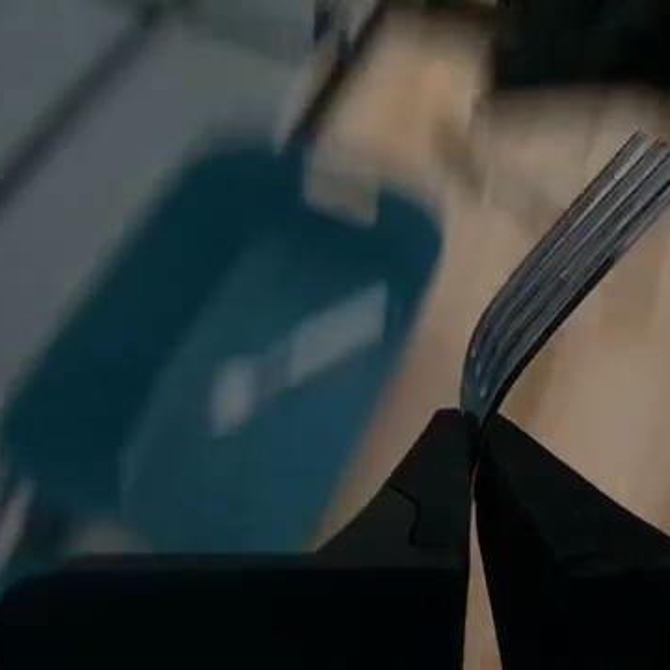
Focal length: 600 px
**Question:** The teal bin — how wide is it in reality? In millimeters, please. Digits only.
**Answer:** 201

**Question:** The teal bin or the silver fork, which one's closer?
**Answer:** silver fork

